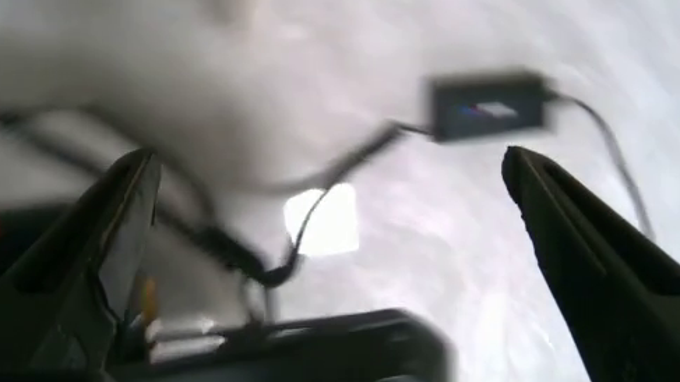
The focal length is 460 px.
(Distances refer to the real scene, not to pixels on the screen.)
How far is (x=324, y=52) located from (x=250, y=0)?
0.138m

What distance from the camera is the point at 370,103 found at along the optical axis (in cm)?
75.7

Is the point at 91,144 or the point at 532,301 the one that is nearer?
the point at 91,144

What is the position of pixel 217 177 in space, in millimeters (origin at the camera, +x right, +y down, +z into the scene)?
(-197, -22, 723)

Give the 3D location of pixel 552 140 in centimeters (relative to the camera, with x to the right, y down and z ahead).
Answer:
(37.6, -9.2, 85.0)

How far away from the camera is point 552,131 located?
844mm

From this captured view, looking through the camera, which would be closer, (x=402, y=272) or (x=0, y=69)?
(x=0, y=69)

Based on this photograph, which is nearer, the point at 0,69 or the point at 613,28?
the point at 0,69

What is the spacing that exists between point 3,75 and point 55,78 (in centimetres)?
7.0

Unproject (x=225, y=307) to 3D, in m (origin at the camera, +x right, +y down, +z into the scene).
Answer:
(-0.190, 0.192, 0.756)

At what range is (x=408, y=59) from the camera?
75.7 centimetres

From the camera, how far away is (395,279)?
2.708 feet

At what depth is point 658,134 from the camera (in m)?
0.900

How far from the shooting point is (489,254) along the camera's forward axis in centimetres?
86.1

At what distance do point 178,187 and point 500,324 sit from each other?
2.077 feet

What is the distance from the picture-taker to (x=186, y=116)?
69.1 centimetres

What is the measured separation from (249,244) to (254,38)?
33.0 cm

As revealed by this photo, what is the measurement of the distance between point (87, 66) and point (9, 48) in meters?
0.108

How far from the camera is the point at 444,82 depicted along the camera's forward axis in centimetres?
77.7

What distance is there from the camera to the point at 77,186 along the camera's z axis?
669mm

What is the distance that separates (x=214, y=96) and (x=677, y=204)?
2.932ft
